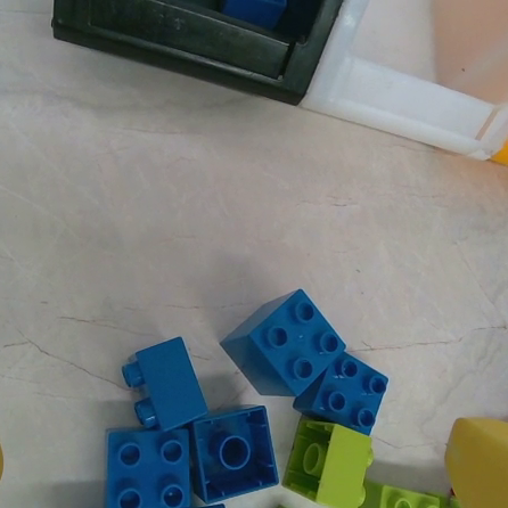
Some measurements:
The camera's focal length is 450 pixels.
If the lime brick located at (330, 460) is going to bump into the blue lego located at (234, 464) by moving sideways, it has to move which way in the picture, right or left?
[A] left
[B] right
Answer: A
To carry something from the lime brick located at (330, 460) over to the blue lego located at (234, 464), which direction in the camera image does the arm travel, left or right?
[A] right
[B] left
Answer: B
